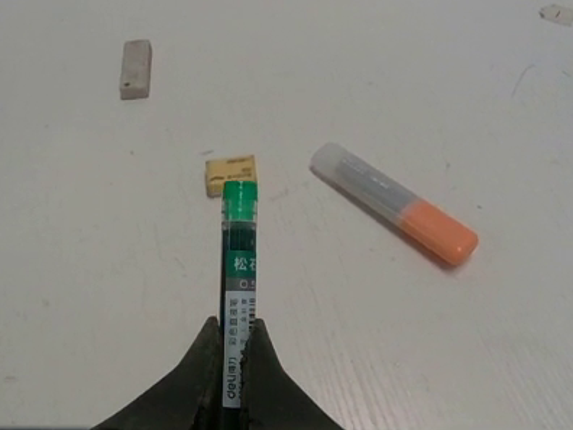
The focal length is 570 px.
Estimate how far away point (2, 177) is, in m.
0.397
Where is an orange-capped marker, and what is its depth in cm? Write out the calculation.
Location: (394, 203)
Endpoints: (317, 152), (470, 254)
Size in the image = sqrt((470 - 317)^2 + (254 - 152)^2) = 184 px
Actual size: about 11.9 cm
Depth = focal length * actual size / size in the image = 570 * 11.9 / 184 = 36.9 cm
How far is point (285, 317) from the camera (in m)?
0.326
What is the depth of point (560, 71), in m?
0.417
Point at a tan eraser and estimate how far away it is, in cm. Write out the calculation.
Location: (223, 168)
Endpoints: (206, 179), (255, 173)
Size in the image = sqrt((255 - 206)^2 + (179 - 173)^2) = 49 px
Actual size: about 3.2 cm
Depth = focal length * actual size / size in the image = 570 * 3.2 / 49 = 37.2 cm
